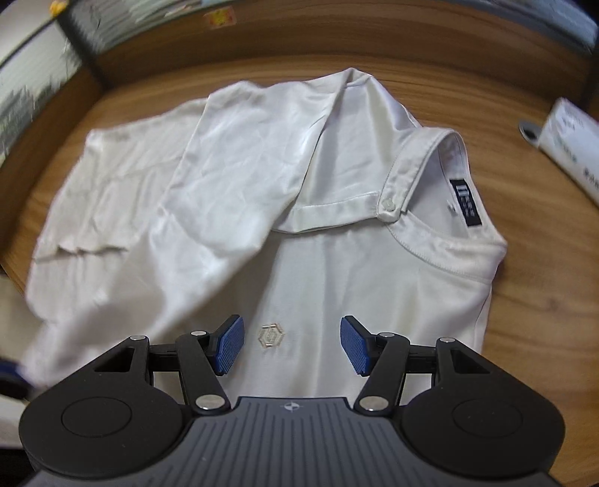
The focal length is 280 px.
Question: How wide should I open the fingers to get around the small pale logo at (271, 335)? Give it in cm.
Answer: About 2 cm.

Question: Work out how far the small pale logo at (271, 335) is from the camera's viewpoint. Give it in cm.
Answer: The small pale logo at (271, 335) sits about 22 cm away.

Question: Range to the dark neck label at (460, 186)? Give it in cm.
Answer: Depth: 24 cm.

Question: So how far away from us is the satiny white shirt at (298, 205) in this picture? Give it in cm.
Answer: Approximately 27 cm.

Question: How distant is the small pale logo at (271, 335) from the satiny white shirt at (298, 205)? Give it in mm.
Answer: roughly 125 mm

